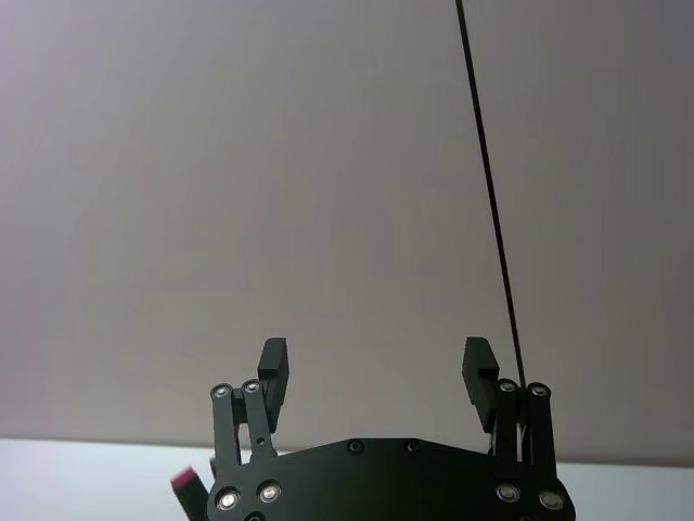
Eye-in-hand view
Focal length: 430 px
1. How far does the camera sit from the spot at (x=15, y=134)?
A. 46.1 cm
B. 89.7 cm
A
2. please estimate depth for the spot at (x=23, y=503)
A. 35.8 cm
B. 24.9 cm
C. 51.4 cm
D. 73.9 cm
C
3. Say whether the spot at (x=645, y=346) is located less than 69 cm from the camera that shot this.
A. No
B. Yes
B
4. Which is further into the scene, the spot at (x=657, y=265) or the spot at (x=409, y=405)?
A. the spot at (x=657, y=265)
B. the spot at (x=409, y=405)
B
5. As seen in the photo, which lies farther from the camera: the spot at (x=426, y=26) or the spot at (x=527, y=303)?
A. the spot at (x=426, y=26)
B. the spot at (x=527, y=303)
B
